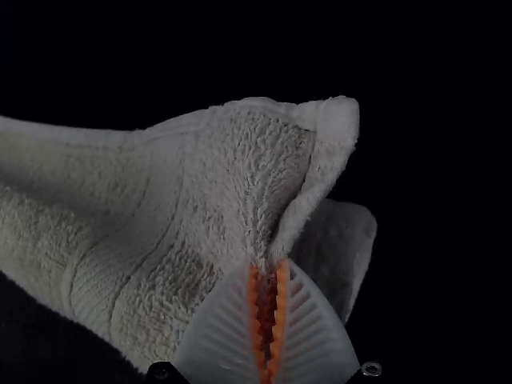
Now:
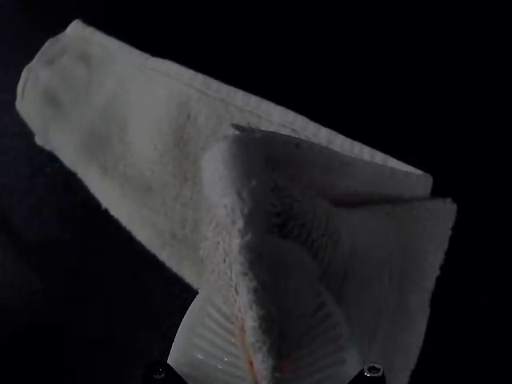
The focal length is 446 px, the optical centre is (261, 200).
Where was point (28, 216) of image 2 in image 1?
out of view
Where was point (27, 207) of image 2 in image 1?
out of view
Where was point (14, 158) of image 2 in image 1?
out of view
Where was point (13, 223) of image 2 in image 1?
out of view
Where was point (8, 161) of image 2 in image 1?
out of view
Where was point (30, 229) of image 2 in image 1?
out of view
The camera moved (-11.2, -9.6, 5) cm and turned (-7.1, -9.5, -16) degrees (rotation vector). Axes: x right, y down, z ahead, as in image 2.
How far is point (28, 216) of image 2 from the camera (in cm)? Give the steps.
In image 1: out of view, so can't triangulate
Depth ≈ 31.9 cm
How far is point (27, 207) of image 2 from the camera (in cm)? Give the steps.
In image 1: out of view, so can't triangulate
Depth ≈ 32.2 cm
